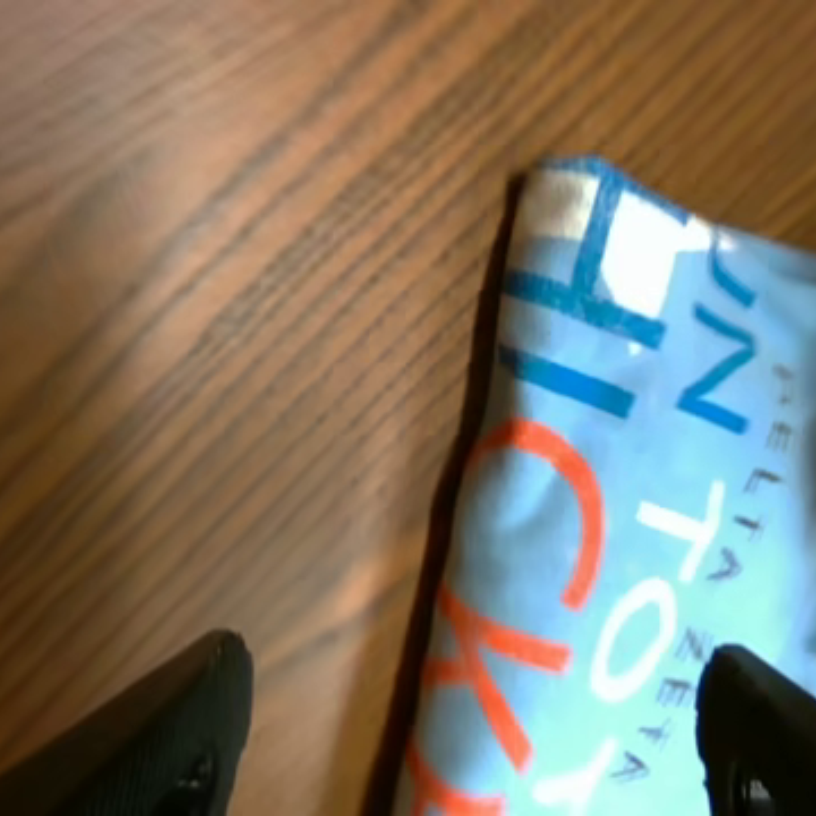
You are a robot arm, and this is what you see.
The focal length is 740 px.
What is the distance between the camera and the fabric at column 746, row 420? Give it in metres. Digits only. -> 0.231
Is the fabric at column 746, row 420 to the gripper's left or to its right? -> right
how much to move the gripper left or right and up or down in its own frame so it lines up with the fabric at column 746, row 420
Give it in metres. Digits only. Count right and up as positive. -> [0.084, -0.032]
